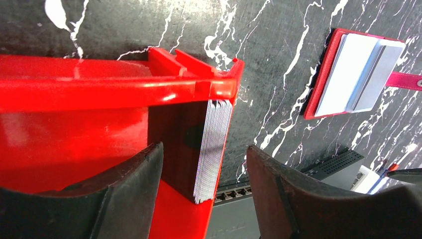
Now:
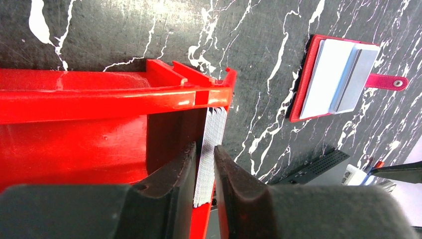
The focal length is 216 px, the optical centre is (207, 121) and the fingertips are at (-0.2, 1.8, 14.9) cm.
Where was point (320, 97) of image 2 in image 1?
[337, 94]
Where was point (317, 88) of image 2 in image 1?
[335, 85]
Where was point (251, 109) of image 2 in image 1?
[265, 104]
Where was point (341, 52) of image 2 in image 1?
[363, 47]
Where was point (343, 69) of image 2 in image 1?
[363, 66]
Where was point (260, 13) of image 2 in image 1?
[280, 4]
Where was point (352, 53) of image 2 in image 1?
[374, 49]
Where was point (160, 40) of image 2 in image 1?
[177, 29]
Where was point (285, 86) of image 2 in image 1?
[301, 81]
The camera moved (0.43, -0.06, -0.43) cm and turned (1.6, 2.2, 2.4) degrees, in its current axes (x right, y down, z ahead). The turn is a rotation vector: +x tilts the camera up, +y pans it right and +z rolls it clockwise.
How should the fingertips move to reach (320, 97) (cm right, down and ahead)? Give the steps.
Same point in image 1: (337, 94)
Lens distortion: small
Corrected for the turn = (337, 94) rotated by (-1.6, -2.2, -2.4) degrees = (324, 96)
Parallax in x = 324 - 320 = 4 px, too small to triangulate
Depth by eye ≈ 27.5 cm
Right of the camera = (x - centre x) · depth / focal length = (320 - 207) · 27.5 / 216 = 14.4 cm
Down from the camera = (y - centre y) · depth / focal length = (97 - 121) · 27.5 / 216 = -3.1 cm
From the fingertips = (right, down, depth) - fingertips = (14.4, -3.1, 27.5) - (-0.2, 1.8, 14.9) = (14.6, -4.9, 12.6) cm
Would closing now pinch that exact spot? no
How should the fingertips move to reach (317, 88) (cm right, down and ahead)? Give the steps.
Same point in image 1: (335, 85)
Lens distortion: small
Corrected for the turn = (335, 85) rotated by (-1.6, -2.2, -2.4) degrees = (322, 87)
Parallax in x = 322 - 317 = 5 px, too small to triangulate
Depth by eye ≈ 26.3 cm
Right of the camera = (x - centre x) · depth / focal length = (317 - 207) · 26.3 / 216 = 13.4 cm
Down from the camera = (y - centre y) · depth / focal length = (88 - 121) · 26.3 / 216 = -4.0 cm
From the fingertips = (right, down, depth) - fingertips = (13.4, -4.0, 26.3) - (-0.2, 1.8, 14.9) = (13.6, -5.8, 11.4) cm
Would closing now pinch that exact spot? no
